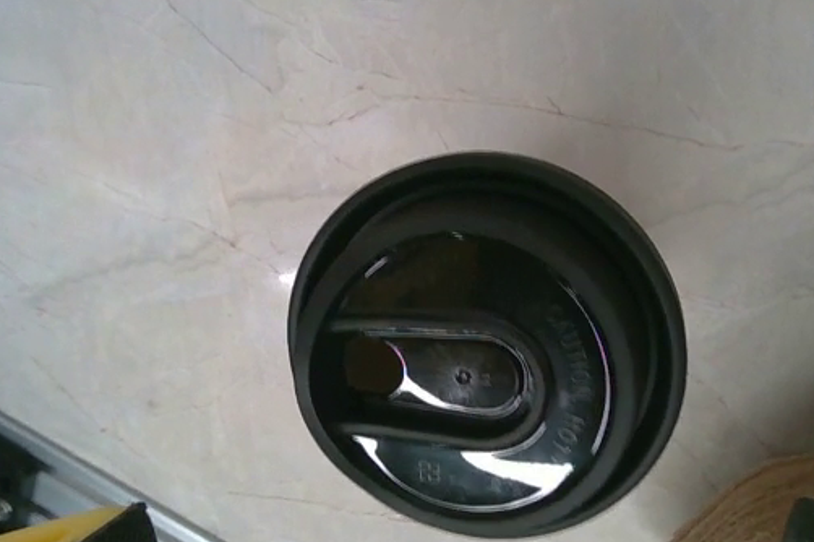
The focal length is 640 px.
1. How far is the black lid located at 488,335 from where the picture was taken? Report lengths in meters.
The black lid located at 488,335 sits about 0.126 meters away.
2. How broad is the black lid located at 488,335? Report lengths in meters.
Approximately 0.080 meters.
